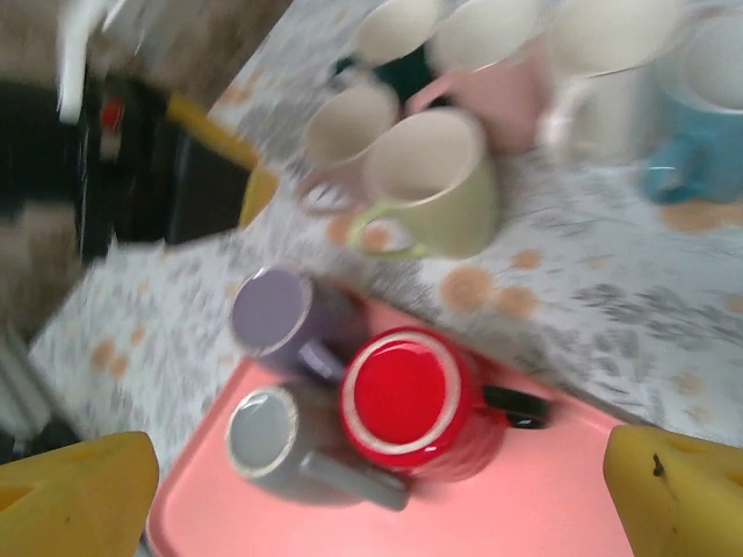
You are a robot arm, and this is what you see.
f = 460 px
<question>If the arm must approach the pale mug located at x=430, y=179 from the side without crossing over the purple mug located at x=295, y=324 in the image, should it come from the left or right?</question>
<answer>right</answer>
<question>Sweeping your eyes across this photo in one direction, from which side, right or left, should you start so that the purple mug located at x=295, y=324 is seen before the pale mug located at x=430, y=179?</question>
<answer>left</answer>
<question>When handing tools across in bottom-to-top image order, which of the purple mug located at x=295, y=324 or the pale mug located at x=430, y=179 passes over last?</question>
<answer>the pale mug</answer>
